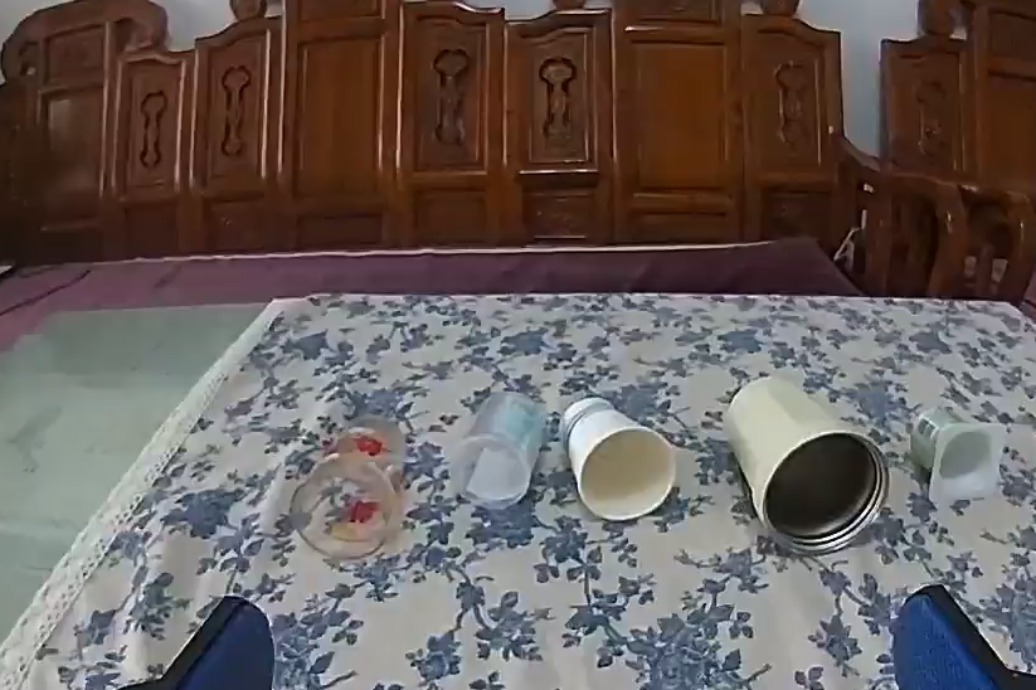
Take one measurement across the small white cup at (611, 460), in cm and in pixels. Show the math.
Physical size ≈ 6.7 cm
Opposite edges: (584, 504), (635, 423)
Size in the image = √((635 - 584)² + (504 - 423)²) = 96 px
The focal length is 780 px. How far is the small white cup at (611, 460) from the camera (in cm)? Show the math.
Distance = focal length × physical size / size in the image = 780 × 6.7 / 96 = 54.4 cm
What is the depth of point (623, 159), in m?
1.544
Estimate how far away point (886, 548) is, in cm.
50.8
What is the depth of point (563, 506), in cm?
55.9
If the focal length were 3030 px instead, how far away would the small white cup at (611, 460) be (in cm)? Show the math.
Distance = focal length × physical size / size in the image = 3030 × 6.7 / 96 = 211.5 cm
